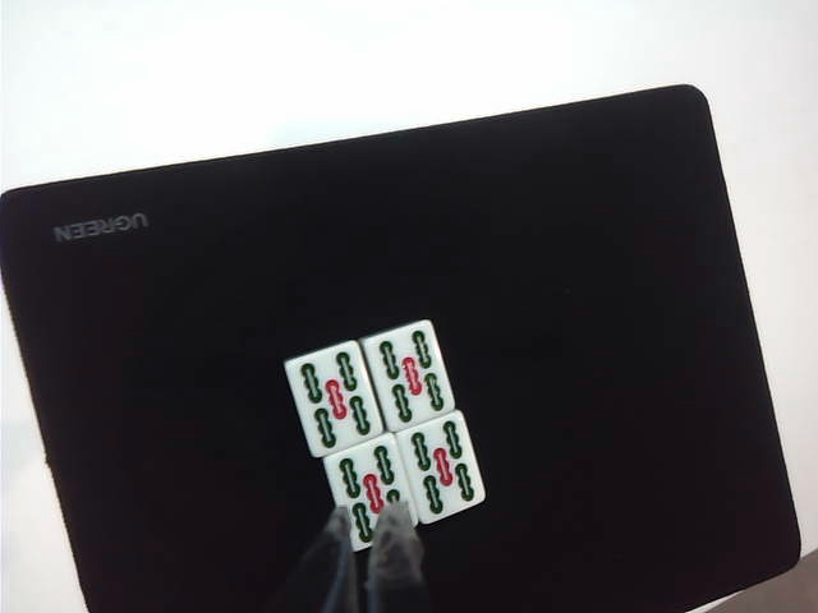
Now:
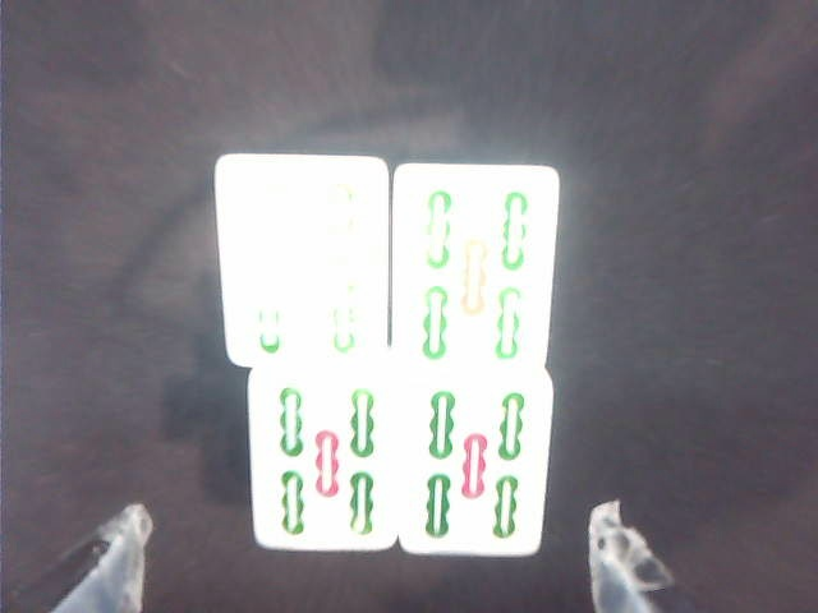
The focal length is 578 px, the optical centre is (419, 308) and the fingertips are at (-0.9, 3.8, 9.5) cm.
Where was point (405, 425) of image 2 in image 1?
[404, 458]
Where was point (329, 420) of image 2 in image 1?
[368, 469]
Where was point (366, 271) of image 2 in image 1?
[364, 390]
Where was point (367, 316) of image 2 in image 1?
[370, 410]
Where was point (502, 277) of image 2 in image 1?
[424, 371]
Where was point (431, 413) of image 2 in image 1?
[414, 446]
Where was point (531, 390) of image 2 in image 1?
[455, 418]
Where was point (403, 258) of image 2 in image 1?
[378, 378]
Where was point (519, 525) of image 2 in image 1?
[475, 489]
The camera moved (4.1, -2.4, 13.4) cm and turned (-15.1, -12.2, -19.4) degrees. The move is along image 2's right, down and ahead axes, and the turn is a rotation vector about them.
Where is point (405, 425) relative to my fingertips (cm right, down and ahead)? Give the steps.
Match in image 1: (404, 458)
Lens distortion: small
Corrected for the turn = (404, 458) rotated by (15.1, 12.2, 19.4) degrees = (502, 313)
Disparity in y = 313 - 425 = -112 px
Pixels from centre = 313 - 308 = 5 px
Depth = (focal length × move down - pixels from centre × move ahead) / disparity = (578 × (-2.4) - 5 × 13.4) / (-112) = (-1387.2 - 67) / (-112) = -1454.2 / (-112) = 13.0 cm
Right of the camera = (x - centre x) × depth / focal length = (405 - 419) × 13.0 / 578 = -0.3 cm
Down from the camera = (y - centre y) × depth / focal length = (425 - 308) × 13.0 / 578 = 2.6 cm
From the fingertips = (right, down, depth) - fingertips = (-0.3, 2.6, 13.0) - (-0.9, 3.8, 9.5) = (0.6, -1.2, 3.5) cm
Between the fingers? no
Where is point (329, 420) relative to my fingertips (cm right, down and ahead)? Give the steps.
Match in image 1: (368, 469)
Lens distortion: small
Corrected for the turn = (368, 469) rotated by (15.1, 12.2, 19.4) degrees = (466, 310)
Disparity in x = 466 - 329 = 137 px
Pixels from centre = 466 - 419 = 47 px
Depth = (focal length × move right - pixels from centre × move ahead) / disparity = (578 × 4.1 - 47 × 13.4) / 137 = (2369.8 - 629.8) / 137 = 1740 / 137 = 12.7 cm
Right of the camera = (x - centre x) × depth / focal length = (329 - 419) × 12.7 / 578 = -2.0 cm
Down from the camera = (y - centre y) × depth / focal length = (420 - 308) × 12.7 / 578 = 2.5 cm
From the fingertips = (right, down, depth) - fingertips = (-2.0, 2.5, 12.7) - (-0.9, 3.8, 9.5) = (-1.1, -1.3, 3.2) cm
Between the fingers? no
